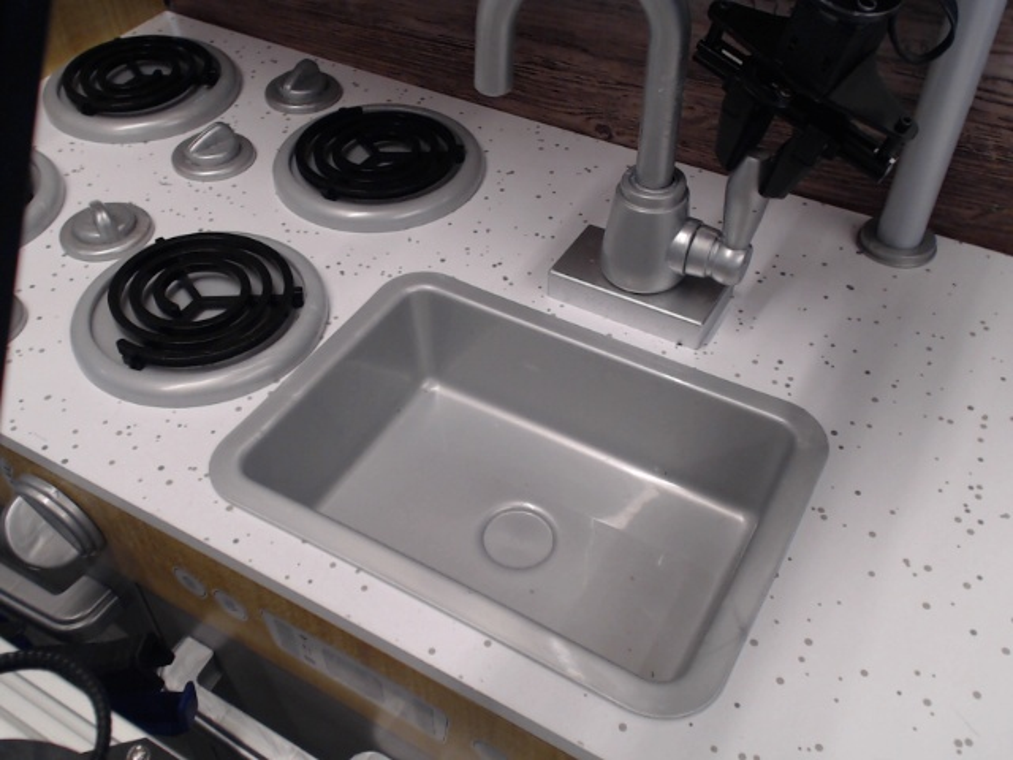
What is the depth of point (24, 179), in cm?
14.0
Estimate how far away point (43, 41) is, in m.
0.133
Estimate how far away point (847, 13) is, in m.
0.358
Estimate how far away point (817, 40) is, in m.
0.383
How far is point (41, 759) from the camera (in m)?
0.264
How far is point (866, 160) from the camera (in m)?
0.412
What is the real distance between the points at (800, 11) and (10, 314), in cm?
32.9
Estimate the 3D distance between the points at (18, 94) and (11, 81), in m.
0.002
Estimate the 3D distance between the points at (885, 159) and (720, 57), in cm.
8.5
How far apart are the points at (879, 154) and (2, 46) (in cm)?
36.3
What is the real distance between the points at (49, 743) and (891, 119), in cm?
37.6
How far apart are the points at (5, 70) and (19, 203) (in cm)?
2.0
